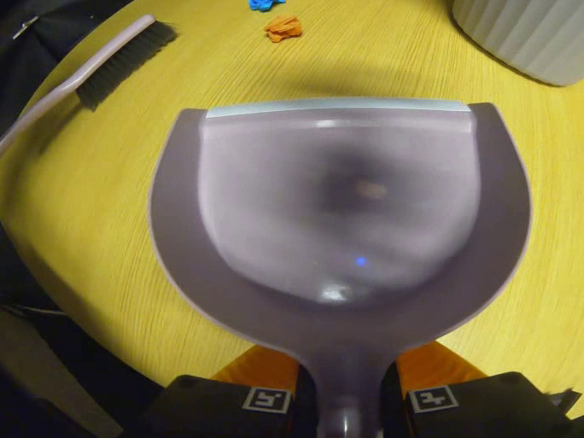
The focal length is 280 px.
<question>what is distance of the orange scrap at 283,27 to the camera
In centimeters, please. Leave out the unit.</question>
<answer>19.5</answer>
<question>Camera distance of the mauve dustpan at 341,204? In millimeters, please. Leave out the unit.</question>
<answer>153</answer>
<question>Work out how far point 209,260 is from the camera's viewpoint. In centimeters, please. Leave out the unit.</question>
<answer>14.4</answer>
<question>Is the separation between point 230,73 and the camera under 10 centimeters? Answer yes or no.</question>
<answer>No.</answer>
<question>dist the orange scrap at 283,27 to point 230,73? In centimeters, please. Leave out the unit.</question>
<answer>6.9</answer>
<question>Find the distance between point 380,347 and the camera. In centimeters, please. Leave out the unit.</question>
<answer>9.8</answer>
